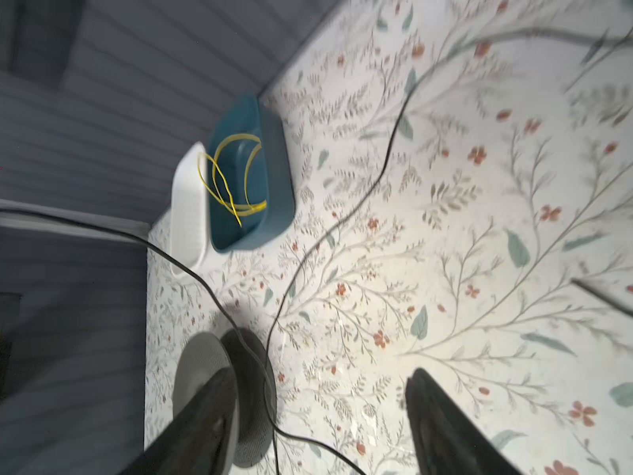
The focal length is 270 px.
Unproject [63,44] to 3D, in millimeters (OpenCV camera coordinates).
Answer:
(-394, -282, 415)

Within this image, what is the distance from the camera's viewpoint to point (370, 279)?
0.321m

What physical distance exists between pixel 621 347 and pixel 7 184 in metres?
1.054

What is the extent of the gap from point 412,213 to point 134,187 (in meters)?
0.761

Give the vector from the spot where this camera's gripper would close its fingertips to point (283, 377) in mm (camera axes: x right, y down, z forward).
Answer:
(-49, 145, 303)

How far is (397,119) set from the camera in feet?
1.038

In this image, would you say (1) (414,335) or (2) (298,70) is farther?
(2) (298,70)

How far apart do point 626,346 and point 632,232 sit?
0.243 feet

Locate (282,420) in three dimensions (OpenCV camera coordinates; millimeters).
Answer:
(-49, 246, 390)

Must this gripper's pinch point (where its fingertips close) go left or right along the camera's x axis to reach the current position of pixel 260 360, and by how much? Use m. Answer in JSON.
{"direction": "left", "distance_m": 0.090}

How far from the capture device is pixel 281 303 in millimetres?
419

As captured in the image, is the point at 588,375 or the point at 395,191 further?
the point at 395,191

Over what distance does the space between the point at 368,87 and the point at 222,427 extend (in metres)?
0.379

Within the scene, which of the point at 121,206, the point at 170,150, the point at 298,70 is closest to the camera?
the point at 298,70

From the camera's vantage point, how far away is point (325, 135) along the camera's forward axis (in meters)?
0.400

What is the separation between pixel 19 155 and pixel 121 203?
0.771 feet

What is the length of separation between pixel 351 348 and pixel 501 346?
158 mm

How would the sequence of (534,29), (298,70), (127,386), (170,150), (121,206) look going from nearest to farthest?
(534,29)
(298,70)
(170,150)
(127,386)
(121,206)

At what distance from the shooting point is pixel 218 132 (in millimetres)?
506

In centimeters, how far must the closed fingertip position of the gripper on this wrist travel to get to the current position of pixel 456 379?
21.4

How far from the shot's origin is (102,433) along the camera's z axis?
684mm

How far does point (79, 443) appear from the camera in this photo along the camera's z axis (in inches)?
25.65

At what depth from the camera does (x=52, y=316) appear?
0.696 metres

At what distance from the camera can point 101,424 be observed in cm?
68.9

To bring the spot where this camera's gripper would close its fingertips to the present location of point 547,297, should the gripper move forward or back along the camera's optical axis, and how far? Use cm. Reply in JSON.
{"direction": "forward", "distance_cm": 11.5}

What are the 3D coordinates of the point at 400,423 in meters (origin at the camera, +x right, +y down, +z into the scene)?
(0.088, 0.180, 0.277)

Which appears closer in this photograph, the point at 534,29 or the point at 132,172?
the point at 534,29
